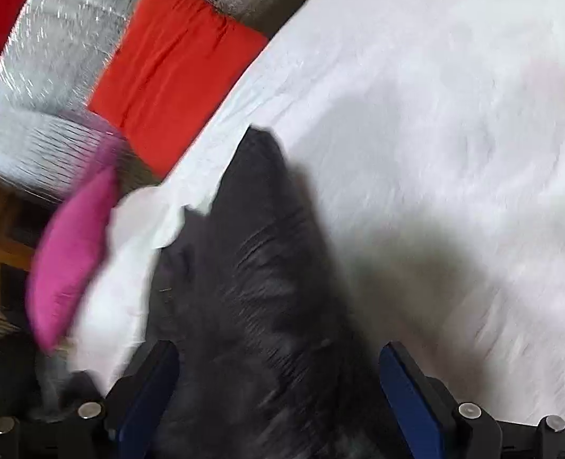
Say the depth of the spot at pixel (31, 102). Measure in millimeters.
Approximately 626 millimeters
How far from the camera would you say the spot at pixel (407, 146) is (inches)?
Approximately 7.6 inches
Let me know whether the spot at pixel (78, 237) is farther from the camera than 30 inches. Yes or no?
No
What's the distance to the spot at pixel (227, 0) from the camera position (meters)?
Approximately 0.603 meters
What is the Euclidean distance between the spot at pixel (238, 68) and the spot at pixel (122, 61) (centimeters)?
Approximately 30.9 centimeters
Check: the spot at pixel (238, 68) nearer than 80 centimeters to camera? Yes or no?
Yes
